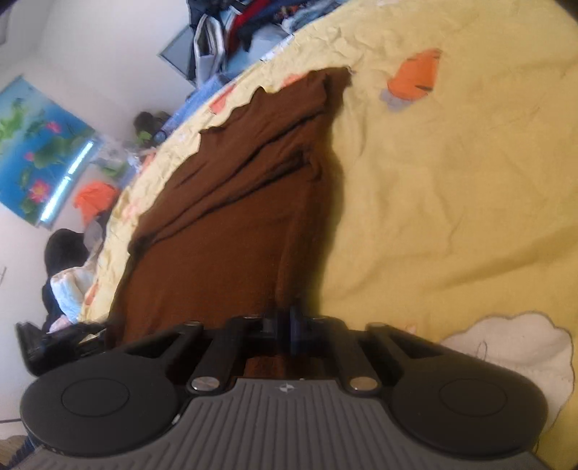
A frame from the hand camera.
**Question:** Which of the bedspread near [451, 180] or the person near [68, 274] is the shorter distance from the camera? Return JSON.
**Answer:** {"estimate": "bedspread"}

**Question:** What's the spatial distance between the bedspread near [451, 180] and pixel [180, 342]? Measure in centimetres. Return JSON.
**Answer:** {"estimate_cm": 15.0}

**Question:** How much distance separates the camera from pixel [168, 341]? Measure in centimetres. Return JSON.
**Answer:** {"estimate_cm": 7.6}

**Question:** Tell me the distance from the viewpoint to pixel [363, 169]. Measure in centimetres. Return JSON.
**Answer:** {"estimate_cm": 17.6}

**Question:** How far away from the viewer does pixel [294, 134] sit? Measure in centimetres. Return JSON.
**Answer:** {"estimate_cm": 24.0}

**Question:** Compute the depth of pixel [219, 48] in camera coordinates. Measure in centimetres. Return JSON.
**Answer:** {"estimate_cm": 145.4}

